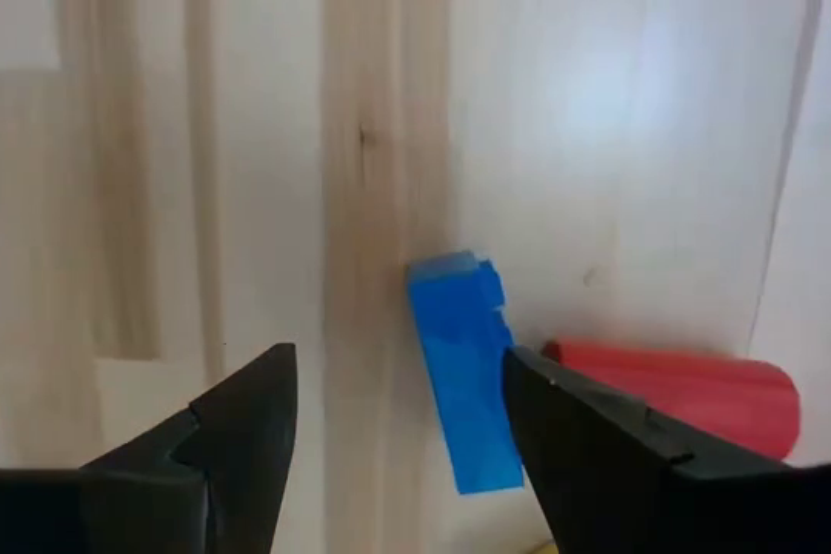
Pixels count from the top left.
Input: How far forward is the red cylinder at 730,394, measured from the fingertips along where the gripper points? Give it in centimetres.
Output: 1.8 centimetres.
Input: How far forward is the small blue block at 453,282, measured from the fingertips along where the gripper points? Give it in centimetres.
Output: 2.9 centimetres.
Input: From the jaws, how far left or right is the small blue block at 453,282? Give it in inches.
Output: 0.6 inches to the right.
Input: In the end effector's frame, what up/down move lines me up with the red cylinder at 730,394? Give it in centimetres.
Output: 2.0 centimetres down.
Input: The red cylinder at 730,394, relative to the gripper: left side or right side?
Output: Right.
